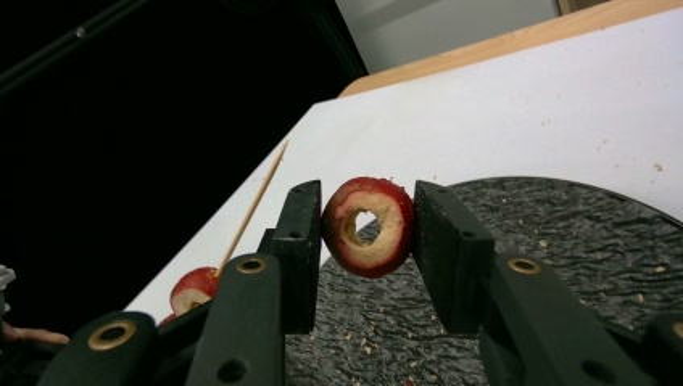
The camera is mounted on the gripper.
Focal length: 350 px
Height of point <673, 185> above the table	0.0 cm
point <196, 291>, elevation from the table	8.9 cm
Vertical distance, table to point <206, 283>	8.8 cm
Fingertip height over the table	9.9 cm
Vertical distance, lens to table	16.1 cm
